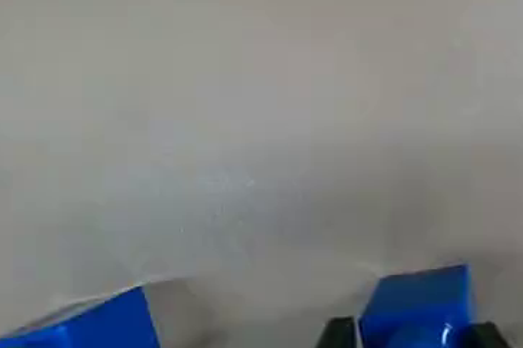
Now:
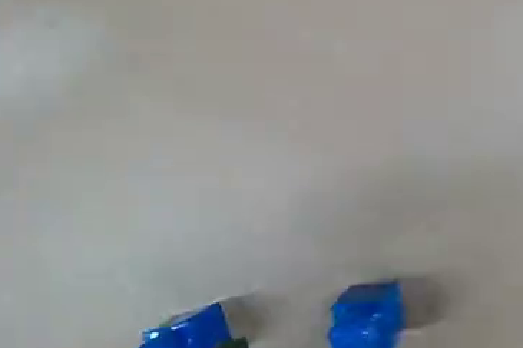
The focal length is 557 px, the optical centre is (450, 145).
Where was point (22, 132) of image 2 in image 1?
out of view
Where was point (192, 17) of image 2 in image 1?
out of view
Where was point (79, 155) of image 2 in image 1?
out of view
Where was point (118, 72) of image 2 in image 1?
out of view
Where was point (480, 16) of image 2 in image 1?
out of view
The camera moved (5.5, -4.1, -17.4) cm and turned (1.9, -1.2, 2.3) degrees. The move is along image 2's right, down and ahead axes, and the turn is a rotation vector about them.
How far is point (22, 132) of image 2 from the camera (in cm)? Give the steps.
Match in image 1: out of view, so can't triangulate
Depth ≈ 38.7 cm
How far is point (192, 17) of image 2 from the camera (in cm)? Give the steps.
Match in image 1: out of view, so can't triangulate
Depth ≈ 37.1 cm
